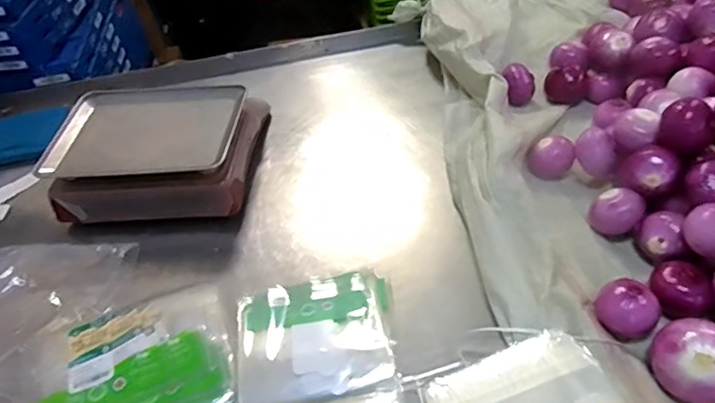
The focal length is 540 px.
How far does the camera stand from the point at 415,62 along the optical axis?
132.8 centimetres

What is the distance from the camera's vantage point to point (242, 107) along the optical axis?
1.034m

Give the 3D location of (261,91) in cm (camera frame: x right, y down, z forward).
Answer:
(-22.1, -25.5, 125.7)

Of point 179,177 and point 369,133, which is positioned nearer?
point 179,177

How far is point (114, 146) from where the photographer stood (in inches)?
40.39

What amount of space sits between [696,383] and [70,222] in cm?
105.1

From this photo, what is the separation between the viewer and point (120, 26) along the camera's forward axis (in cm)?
178.9

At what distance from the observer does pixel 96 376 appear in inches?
30.02

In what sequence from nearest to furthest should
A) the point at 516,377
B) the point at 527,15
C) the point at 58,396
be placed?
the point at 516,377 → the point at 58,396 → the point at 527,15

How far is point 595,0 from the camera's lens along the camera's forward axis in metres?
1.365

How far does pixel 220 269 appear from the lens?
3.045ft

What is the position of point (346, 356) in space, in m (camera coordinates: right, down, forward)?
(-0.014, 0.214, 0.751)

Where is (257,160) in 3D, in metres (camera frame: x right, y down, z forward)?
(-0.200, -0.083, 1.101)

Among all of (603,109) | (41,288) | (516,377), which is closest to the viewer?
(516,377)

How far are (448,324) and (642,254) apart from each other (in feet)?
1.036

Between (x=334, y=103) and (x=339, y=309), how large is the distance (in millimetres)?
574

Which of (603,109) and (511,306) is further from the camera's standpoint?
(603,109)

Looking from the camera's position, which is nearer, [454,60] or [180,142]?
[180,142]

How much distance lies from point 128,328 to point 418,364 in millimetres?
422

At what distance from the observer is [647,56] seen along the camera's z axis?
3.350 ft

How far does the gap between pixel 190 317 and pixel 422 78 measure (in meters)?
0.783

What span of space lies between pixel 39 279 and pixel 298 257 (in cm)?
43.9

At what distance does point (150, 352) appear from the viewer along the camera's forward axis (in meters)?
0.773
